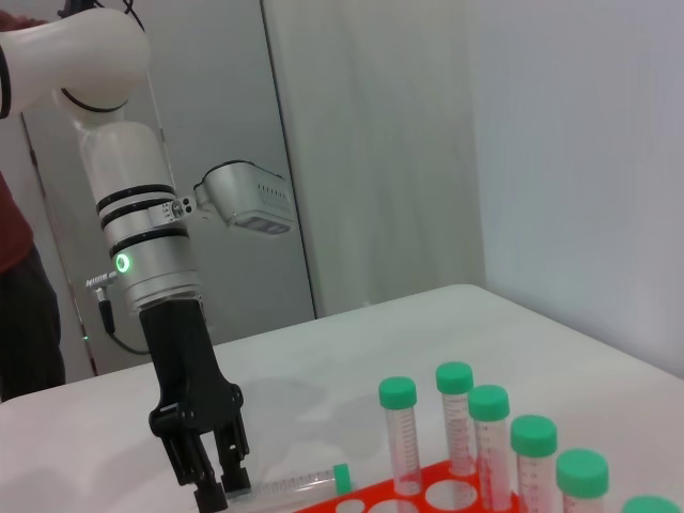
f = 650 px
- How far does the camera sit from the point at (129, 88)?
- 477 millimetres
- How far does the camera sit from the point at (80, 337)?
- 2194 millimetres
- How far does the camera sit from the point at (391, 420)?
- 370 millimetres
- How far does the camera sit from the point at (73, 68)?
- 442 millimetres
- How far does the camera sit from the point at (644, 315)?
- 635 millimetres
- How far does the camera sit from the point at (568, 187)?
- 690 millimetres
